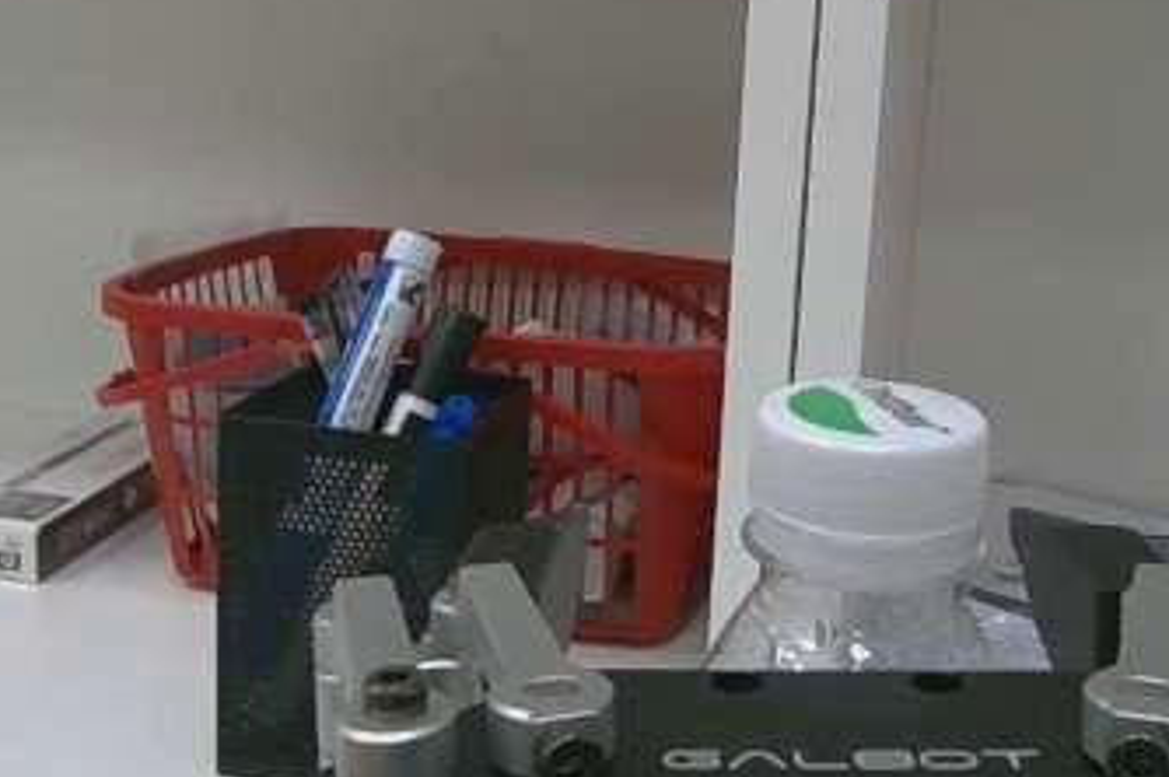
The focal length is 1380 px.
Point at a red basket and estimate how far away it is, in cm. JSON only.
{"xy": [624, 453], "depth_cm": 45.7}
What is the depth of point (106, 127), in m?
0.68
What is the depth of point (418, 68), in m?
0.65
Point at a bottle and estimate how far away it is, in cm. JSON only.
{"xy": [866, 523], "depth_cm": 17.5}
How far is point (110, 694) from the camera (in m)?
0.44
